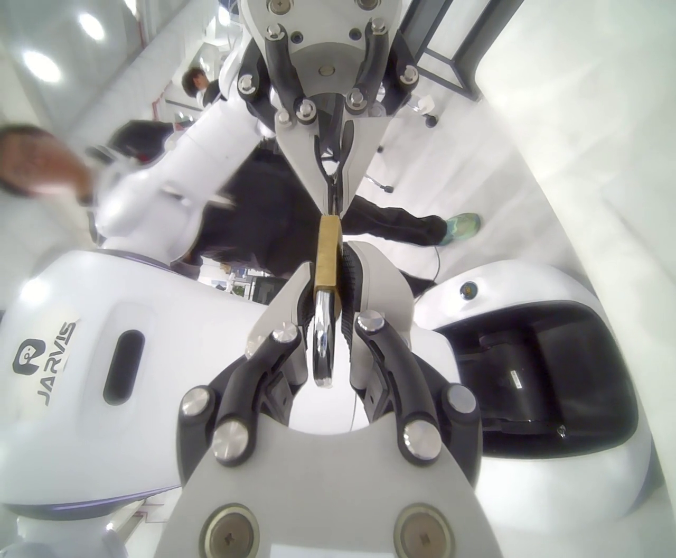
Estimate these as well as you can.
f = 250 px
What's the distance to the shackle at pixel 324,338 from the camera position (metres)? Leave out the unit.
0.090
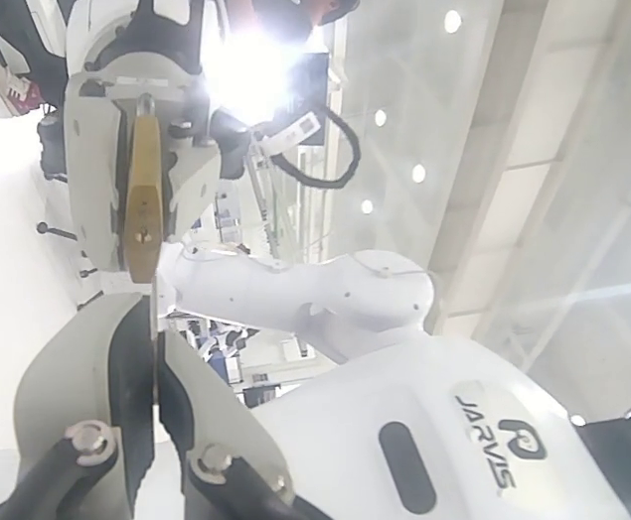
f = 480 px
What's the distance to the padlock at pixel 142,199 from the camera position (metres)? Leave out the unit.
0.141
